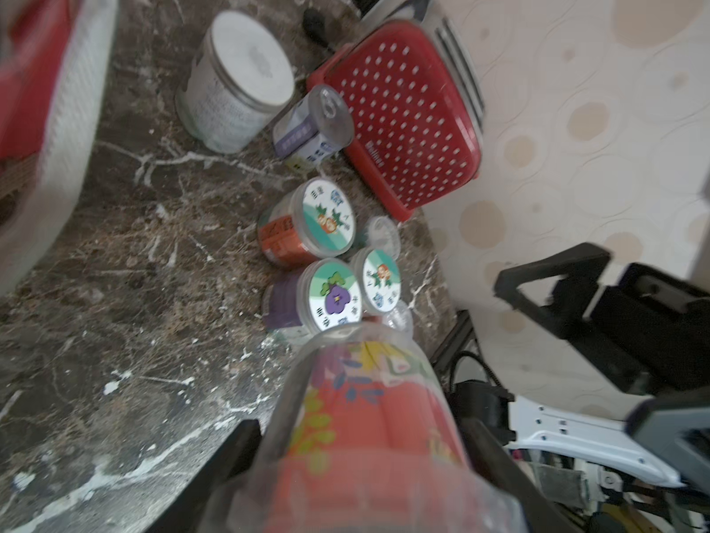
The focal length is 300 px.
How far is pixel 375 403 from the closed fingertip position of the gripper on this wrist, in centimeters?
3.6

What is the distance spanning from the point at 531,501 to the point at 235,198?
0.36 metres

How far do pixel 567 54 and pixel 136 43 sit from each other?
2.118 feet

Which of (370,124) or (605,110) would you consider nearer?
(370,124)

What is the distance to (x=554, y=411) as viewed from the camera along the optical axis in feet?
1.31

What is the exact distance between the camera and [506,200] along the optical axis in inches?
25.08

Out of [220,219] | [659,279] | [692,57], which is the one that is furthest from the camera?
[692,57]

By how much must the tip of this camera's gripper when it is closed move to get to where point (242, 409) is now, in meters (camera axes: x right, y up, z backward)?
(-0.117, -0.087, -0.212)

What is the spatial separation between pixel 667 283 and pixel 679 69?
0.50m

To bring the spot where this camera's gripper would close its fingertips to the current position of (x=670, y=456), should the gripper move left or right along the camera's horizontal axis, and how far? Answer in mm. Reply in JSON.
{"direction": "right", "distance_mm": 114}

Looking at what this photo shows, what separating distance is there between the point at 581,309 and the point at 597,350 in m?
0.03

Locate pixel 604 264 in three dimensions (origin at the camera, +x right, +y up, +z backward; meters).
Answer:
(0.166, 0.001, -0.195)

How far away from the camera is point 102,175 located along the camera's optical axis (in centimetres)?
26.2

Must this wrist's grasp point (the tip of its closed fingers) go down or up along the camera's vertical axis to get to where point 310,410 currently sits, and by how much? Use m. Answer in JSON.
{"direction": "up", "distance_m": 0.020}

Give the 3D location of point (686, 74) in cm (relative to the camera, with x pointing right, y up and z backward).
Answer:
(50.4, 27.3, -44.4)

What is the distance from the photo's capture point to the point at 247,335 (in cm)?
32.8

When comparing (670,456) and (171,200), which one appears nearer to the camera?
(670,456)

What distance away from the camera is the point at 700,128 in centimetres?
45.1

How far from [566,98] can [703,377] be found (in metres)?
0.55

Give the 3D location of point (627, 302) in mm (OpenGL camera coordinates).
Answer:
(178, -22, -192)

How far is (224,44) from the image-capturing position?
0.26 metres

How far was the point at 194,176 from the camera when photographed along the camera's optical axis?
320 mm

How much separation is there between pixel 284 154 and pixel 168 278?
0.21m

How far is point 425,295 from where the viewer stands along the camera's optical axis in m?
0.62

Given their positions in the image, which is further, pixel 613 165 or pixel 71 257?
pixel 613 165

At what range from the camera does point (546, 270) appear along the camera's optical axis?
0.19 metres

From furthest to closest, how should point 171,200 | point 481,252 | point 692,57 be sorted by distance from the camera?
1. point 481,252
2. point 692,57
3. point 171,200
